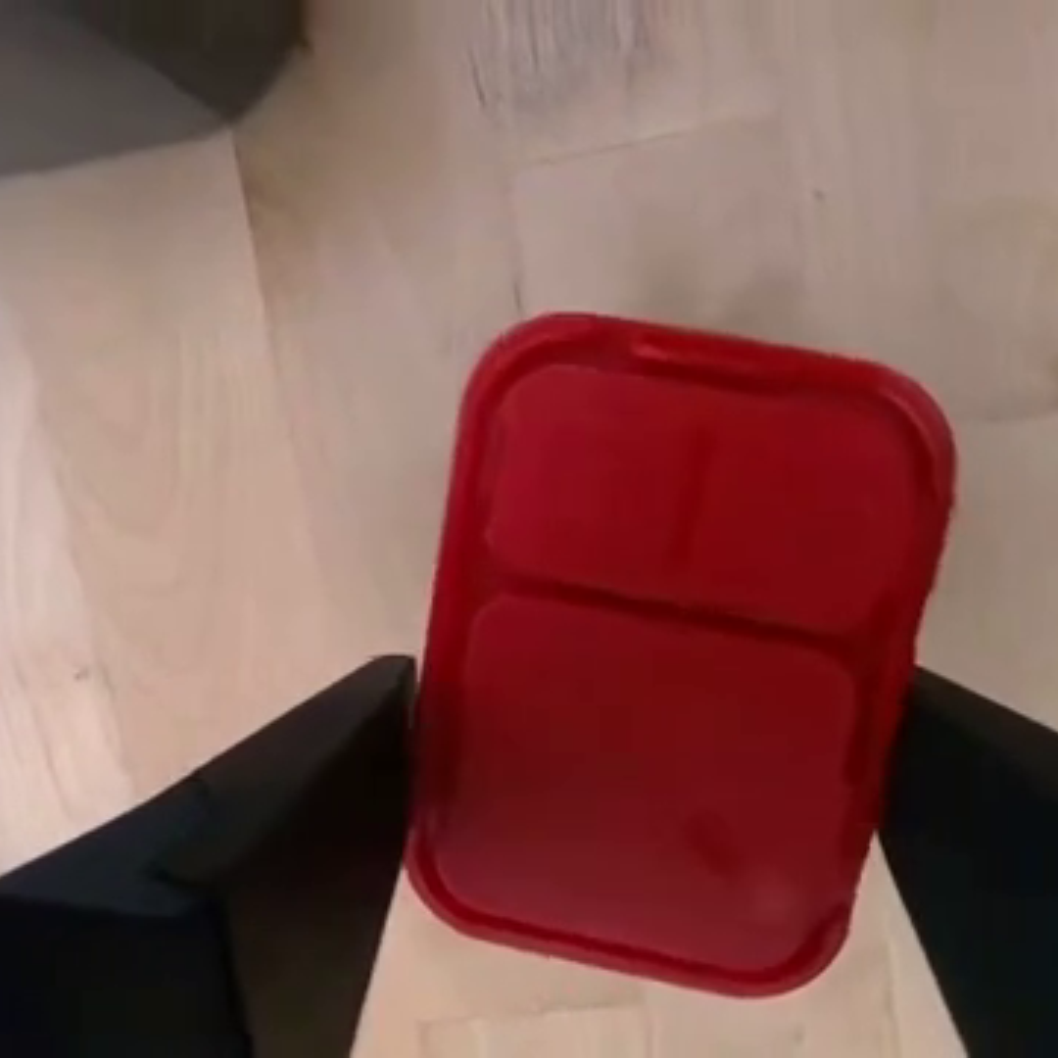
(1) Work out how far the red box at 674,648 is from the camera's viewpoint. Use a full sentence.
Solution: Looking through the camera, the red box at 674,648 is about 9.0 cm away.
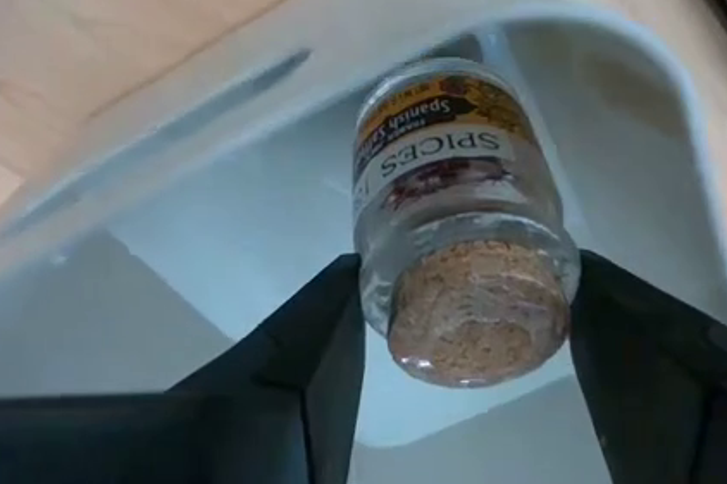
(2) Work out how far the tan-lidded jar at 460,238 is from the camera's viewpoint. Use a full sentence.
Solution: Looking through the camera, the tan-lidded jar at 460,238 is about 8.7 cm away.
